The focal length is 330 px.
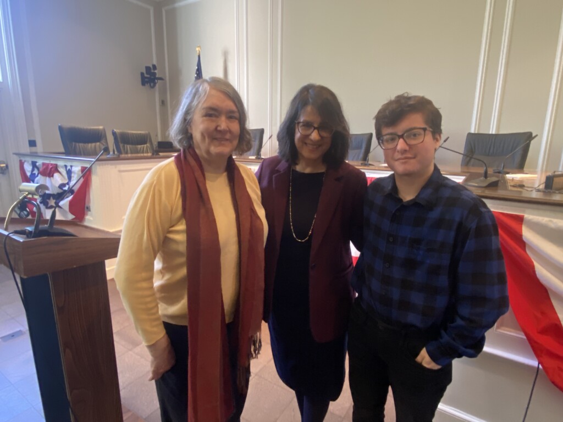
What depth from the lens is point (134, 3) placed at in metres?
5.85

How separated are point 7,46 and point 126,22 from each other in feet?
6.60

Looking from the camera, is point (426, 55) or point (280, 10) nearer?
point (426, 55)

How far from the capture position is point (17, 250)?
76cm

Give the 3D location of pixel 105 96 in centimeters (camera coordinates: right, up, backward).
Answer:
(-304, 197, -566)

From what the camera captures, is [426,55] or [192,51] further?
[192,51]

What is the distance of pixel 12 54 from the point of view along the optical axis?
4434 mm

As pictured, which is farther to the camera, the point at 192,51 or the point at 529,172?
the point at 192,51

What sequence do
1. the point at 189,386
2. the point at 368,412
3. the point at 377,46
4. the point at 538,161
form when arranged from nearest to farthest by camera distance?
the point at 189,386 < the point at 368,412 < the point at 538,161 < the point at 377,46

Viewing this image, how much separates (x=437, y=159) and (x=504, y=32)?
1.58 metres

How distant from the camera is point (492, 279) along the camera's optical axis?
77 cm

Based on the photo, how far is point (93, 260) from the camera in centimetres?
90

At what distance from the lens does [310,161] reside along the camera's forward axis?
3.55ft

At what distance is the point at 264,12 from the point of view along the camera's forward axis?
5.27m

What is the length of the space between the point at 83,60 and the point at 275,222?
581cm

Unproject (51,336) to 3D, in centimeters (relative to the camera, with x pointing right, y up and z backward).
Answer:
(-63, -34, -89)

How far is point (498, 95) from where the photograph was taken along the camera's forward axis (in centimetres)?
385

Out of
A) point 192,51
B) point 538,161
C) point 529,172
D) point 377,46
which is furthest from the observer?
point 192,51

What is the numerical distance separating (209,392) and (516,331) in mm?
1176

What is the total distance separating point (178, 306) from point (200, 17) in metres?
6.42

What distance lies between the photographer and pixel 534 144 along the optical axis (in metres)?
3.79

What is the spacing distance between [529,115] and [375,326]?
13.2ft

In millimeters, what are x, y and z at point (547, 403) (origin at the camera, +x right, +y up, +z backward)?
(999, -724, -1233)
